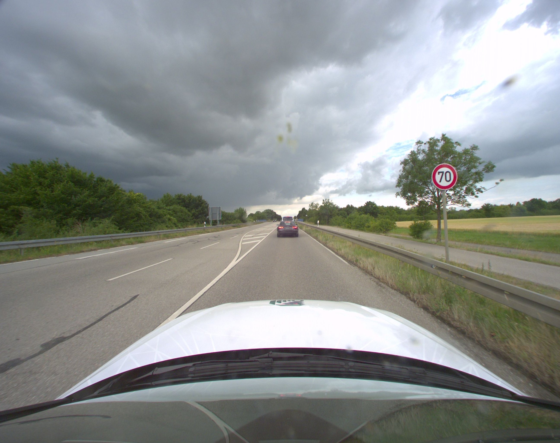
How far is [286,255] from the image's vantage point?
8828mm

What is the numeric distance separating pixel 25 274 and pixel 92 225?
1419 cm

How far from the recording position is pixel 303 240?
1442cm

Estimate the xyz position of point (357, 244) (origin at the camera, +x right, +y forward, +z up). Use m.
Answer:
(3.28, 9.36, -1.06)

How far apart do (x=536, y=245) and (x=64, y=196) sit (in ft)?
111

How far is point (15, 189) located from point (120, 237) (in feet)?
43.2

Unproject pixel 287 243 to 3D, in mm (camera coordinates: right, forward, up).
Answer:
(212, 13155, -1426)

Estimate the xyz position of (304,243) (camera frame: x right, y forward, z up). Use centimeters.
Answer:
(127, 1286, -141)

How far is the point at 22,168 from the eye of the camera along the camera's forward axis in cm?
1791

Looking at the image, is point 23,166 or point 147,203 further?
point 147,203

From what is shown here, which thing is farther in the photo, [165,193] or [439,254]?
[165,193]

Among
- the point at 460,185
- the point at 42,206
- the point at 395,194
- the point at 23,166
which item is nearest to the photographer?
the point at 460,185

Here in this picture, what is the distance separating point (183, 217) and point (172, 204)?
340 inches

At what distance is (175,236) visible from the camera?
60.1 feet

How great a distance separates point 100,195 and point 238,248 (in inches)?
638

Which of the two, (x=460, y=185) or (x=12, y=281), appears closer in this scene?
(x=12, y=281)

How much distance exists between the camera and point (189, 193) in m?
48.1

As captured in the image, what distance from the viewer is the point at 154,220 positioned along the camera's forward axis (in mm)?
30457

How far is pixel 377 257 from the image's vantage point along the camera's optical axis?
6.70m

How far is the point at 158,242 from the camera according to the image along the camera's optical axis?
1475 centimetres

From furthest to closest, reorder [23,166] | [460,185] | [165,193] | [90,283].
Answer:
[165,193]
[23,166]
[460,185]
[90,283]

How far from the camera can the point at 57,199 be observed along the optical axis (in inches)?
637

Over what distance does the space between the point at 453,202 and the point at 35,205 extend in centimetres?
2986
